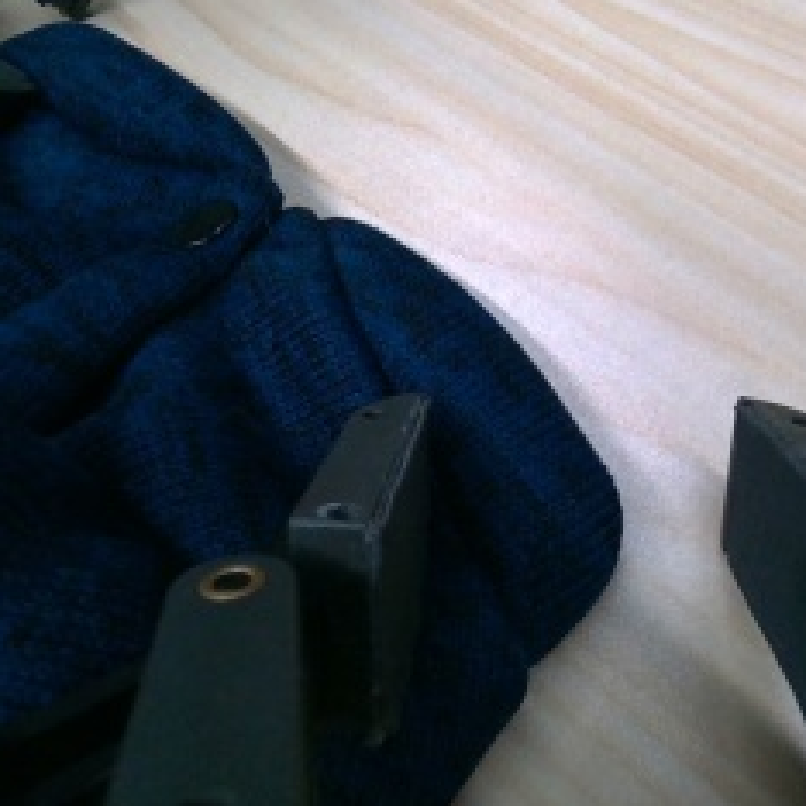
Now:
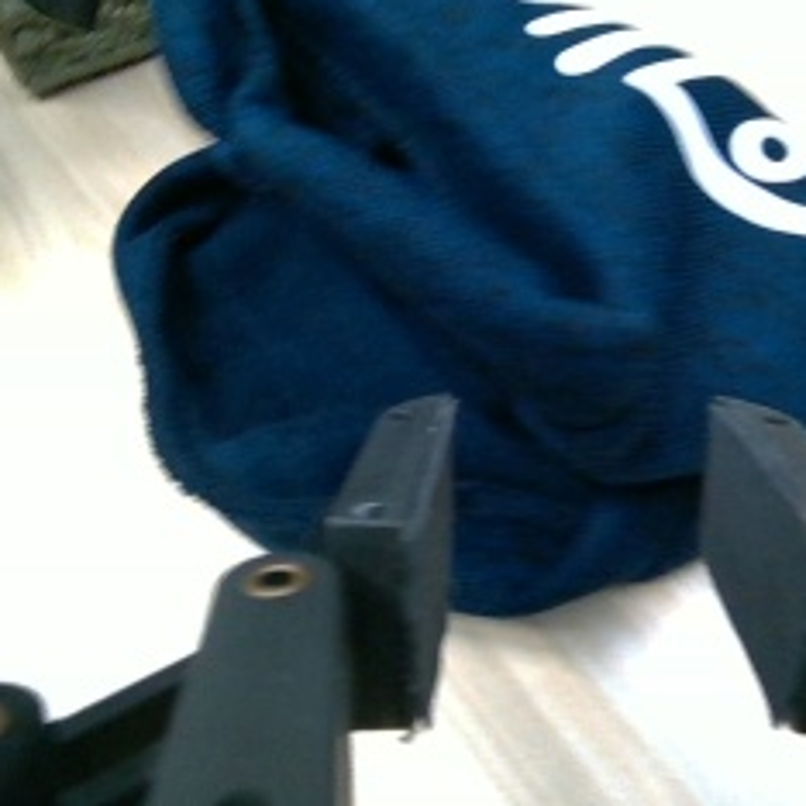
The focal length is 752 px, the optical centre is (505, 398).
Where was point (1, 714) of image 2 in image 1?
on the gripper
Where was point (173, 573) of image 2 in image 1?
out of view
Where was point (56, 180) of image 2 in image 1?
out of view
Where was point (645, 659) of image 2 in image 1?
out of view
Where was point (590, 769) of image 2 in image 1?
out of view
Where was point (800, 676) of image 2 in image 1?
on the gripper
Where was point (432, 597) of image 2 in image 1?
on the gripper
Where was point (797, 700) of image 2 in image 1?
on the gripper
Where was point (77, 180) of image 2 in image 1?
out of view
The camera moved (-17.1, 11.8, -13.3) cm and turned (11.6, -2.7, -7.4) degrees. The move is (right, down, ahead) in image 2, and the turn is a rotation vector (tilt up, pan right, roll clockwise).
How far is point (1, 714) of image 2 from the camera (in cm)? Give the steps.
Same point in image 1: it moves with the camera, so can't triangulate
Depth ≈ 5.8 cm
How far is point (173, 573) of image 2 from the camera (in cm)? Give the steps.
Same point in image 1: out of view, so can't triangulate
Depth ≈ 18.4 cm
